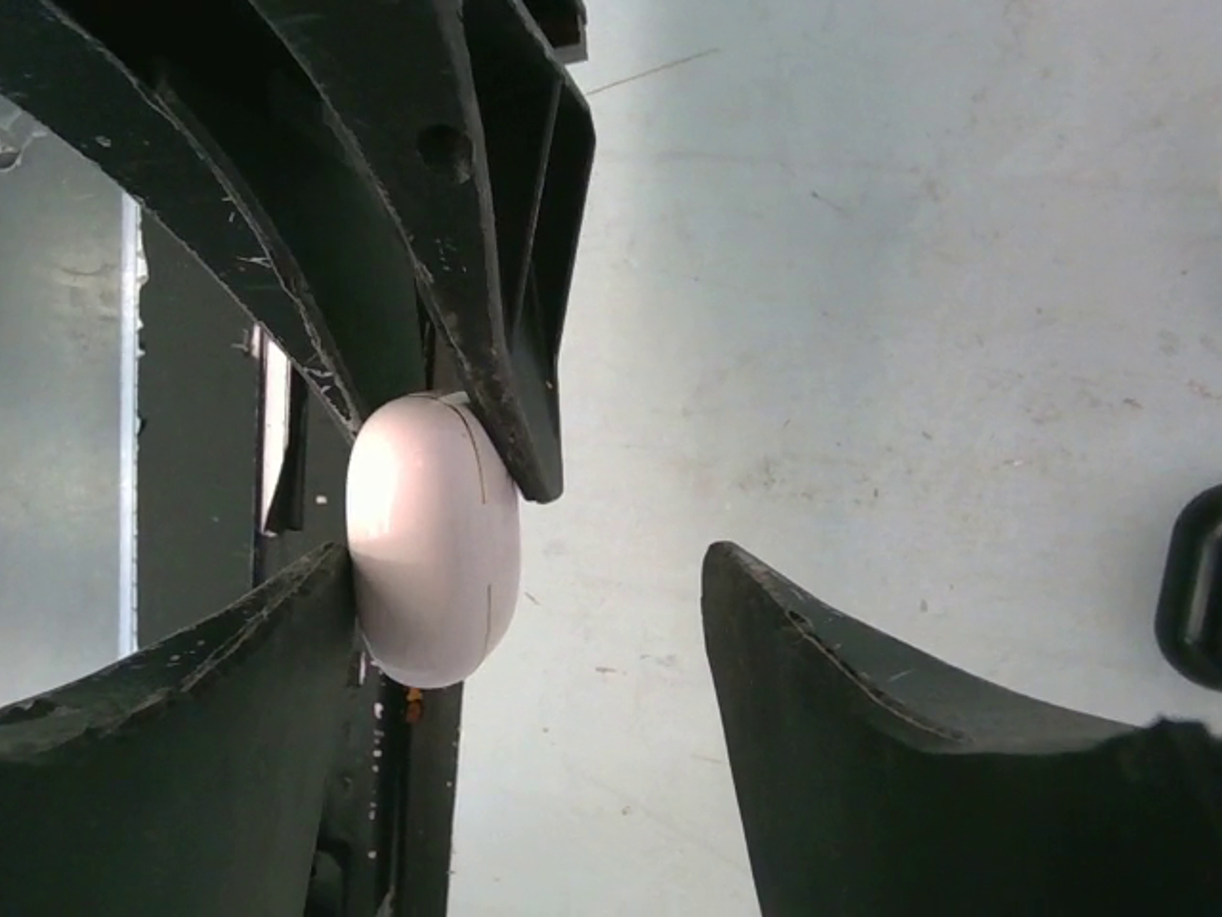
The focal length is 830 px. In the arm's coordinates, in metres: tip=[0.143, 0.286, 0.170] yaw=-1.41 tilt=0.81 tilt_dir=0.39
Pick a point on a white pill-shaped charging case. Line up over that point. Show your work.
White pill-shaped charging case: at (430, 507)
Going straight down, the gripper lands at: (528, 555)
Error right in the picture ≈ -0.013 m
Error up in the picture ≈ 0.011 m
Picture right, in the arm's axes = (cos(yaw), sin(yaw)) = (cos(-1.41), sin(-1.41)) = (0.160, -0.987)
Picture up, in the arm's axes = (-sin(yaw), cos(yaw)) = (0.987, 0.160)
Move = error right * picture right + error up * picture up = -0.013 * (0.160, -0.987) + 0.011 * (0.987, 0.160) = (0.009, 0.015) m
New position = tip + move = (0.143, 0.286) + (0.009, 0.015) = (0.152, 0.301) m
Distance to move = sqrt(0.009^2 + 0.015^2) = 0.017 m
Lined up before moving (within 0.02 m)? 0.017 < 0.02, so yes
